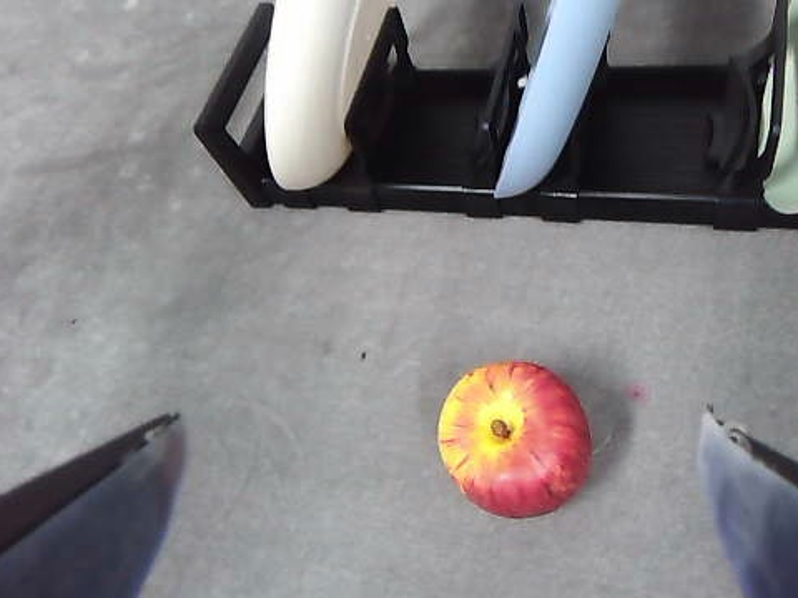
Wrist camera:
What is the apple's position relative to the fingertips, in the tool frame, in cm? right: 2.5 / down: 11.2 / forward: 17.5
